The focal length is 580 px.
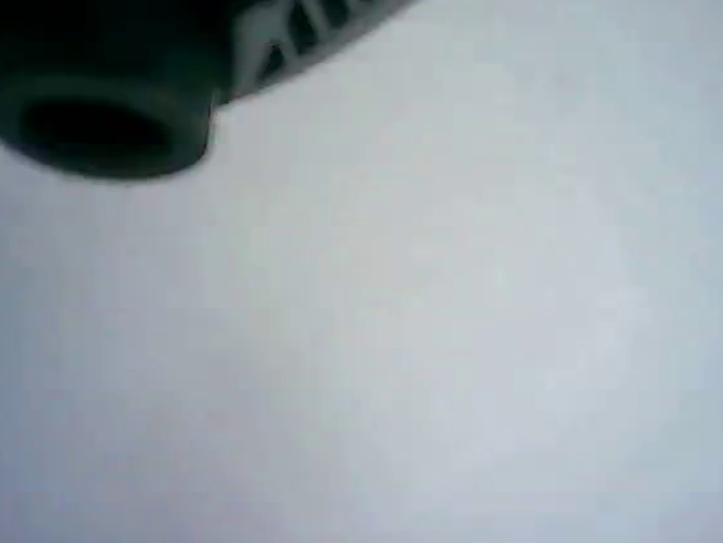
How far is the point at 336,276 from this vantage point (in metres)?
0.18

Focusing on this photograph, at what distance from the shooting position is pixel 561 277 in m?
0.18

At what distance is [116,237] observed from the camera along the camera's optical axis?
6.97 inches

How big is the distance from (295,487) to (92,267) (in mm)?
98

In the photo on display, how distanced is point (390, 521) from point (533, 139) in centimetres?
13.6

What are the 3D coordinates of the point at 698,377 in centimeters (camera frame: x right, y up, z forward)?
(10.9, -3.4, 18.9)

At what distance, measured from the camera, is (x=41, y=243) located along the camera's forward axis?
0.18 m

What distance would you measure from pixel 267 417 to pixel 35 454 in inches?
3.12

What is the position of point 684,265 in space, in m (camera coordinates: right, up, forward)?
(0.099, 0.002, 0.179)

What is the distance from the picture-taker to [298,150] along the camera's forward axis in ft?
0.56

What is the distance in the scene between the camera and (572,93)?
16.5cm

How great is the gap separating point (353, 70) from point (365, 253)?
54 millimetres

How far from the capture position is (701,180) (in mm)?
172

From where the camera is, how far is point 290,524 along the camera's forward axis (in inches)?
8.01
